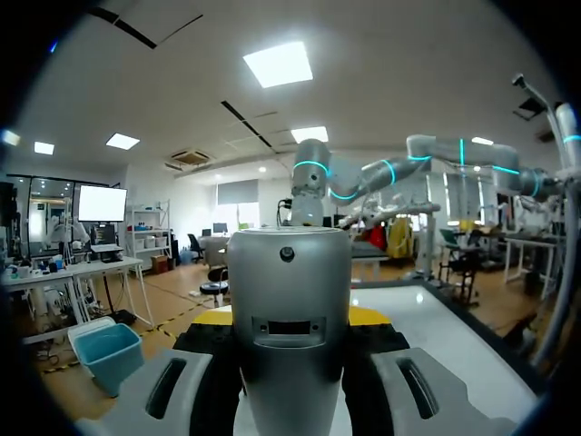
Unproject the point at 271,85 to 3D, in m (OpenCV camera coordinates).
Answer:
(-0.262, -1.569, 1.750)

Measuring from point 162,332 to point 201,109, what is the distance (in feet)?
8.995

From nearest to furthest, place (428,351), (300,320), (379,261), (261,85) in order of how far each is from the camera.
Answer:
(300,320) → (428,351) → (379,261) → (261,85)

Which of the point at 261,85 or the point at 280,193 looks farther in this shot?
the point at 280,193

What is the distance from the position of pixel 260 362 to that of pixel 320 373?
0.027 m

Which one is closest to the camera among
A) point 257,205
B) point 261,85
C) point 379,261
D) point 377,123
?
point 379,261

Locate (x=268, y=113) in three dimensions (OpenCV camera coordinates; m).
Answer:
(-0.386, -1.609, 2.422)

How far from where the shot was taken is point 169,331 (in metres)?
1.420

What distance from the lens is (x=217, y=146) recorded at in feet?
11.194

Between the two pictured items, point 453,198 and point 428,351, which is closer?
point 428,351

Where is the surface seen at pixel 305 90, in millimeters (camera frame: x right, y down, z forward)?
(127, -1636, 1927)

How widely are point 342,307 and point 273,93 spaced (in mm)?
2522

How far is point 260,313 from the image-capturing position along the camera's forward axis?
2.65 inches

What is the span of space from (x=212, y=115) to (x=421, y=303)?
302.2cm

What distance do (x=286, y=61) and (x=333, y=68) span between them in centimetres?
51.9

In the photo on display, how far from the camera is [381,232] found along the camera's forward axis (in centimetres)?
412.6

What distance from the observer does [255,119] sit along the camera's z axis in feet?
8.437

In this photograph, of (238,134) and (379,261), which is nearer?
(379,261)

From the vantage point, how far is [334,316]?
0.229 ft

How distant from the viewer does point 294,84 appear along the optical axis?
5.945 ft

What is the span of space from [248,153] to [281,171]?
1.194 meters

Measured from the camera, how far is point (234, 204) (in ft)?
17.347

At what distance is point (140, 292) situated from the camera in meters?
2.235
